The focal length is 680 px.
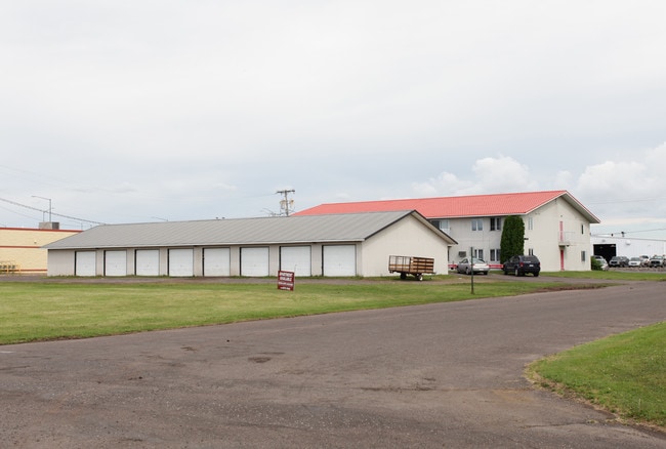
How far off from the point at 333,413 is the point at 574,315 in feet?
52.4

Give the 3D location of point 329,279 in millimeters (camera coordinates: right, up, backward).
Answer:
(-253, -3861, -47562)

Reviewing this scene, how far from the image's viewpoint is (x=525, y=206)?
64.6 meters

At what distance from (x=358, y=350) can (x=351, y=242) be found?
3502 centimetres

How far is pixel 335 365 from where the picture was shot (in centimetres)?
1220

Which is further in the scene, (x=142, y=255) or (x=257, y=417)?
(x=142, y=255)

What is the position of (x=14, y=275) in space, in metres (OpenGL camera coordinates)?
(-32.33, -5.15, -68.62)

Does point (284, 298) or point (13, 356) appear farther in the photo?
point (284, 298)

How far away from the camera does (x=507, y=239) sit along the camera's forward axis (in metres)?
63.0

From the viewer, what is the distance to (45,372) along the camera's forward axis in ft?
36.8

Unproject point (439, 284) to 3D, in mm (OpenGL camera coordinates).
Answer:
(6675, -3773, -42500)

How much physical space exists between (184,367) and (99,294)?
21.2 meters

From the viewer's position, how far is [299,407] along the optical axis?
28.3ft

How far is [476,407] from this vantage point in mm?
8750

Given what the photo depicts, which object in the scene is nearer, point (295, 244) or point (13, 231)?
point (295, 244)

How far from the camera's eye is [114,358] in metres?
13.0

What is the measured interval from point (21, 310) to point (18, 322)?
4072 mm

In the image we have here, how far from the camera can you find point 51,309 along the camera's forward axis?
24.6 m

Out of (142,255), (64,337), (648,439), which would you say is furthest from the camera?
(142,255)

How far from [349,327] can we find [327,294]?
13.6 m

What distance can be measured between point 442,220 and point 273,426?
62267mm

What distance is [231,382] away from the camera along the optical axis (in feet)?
34.2

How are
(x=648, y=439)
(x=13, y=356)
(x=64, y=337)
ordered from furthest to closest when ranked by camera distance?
(x=64, y=337), (x=13, y=356), (x=648, y=439)
